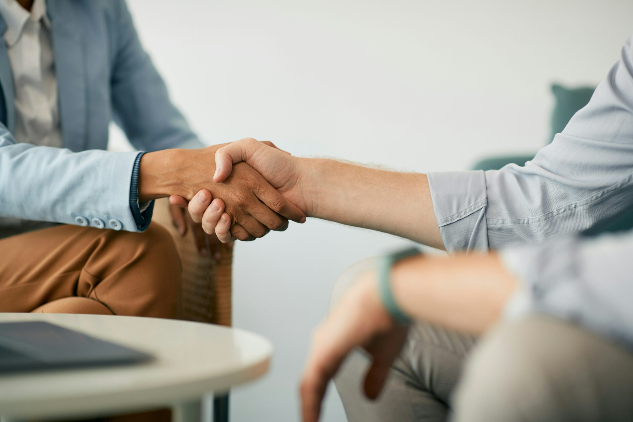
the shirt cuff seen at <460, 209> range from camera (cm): 102.0
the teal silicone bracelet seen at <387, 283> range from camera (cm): 61.1
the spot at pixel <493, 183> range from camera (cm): 102.6
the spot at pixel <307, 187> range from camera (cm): 116.1
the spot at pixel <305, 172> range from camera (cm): 116.0
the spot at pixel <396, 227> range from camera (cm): 106.6
